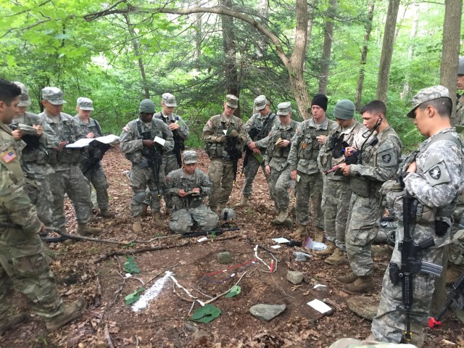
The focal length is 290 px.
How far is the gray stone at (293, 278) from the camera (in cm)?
422.3
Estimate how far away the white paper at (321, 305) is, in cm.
371.7
